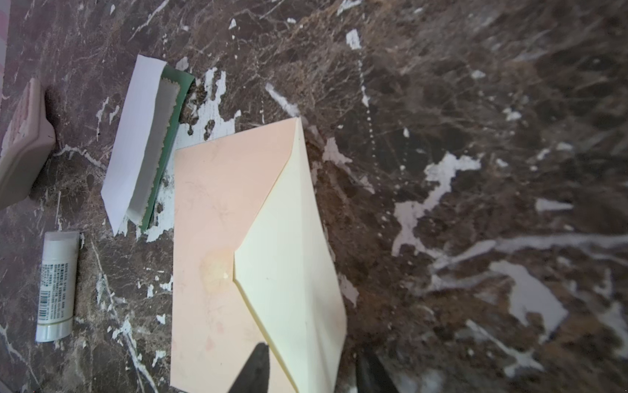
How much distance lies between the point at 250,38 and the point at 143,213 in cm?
15.5

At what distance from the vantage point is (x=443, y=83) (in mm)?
111

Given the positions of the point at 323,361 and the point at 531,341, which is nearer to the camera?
the point at 531,341

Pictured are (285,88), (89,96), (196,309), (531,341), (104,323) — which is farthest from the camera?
(89,96)

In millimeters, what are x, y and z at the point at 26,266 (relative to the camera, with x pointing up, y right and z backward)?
(-85, -376, -322)

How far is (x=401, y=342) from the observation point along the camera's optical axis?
0.11m

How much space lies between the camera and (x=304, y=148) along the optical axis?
0.462 feet

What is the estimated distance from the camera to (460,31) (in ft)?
0.36

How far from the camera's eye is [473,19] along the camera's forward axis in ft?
0.35

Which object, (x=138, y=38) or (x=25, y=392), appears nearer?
(x=138, y=38)

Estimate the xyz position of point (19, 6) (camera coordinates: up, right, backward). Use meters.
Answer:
(0.294, -0.488, -0.405)

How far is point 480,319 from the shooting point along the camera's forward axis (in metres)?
0.10

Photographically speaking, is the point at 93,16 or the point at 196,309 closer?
the point at 196,309

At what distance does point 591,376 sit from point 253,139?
0.576ft

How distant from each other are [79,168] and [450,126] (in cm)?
35.4

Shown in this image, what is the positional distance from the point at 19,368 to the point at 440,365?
0.49m

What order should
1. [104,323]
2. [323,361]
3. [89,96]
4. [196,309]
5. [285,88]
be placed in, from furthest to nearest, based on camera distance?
[89,96]
[104,323]
[196,309]
[285,88]
[323,361]

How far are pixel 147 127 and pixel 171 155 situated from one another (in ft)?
0.08

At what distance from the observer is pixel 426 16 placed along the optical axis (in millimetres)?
116

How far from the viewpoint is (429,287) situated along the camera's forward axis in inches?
4.30

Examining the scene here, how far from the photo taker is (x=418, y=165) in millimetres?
114

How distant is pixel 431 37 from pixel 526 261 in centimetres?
9.7

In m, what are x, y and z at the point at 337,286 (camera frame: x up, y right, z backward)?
(-0.043, 0.012, -0.128)
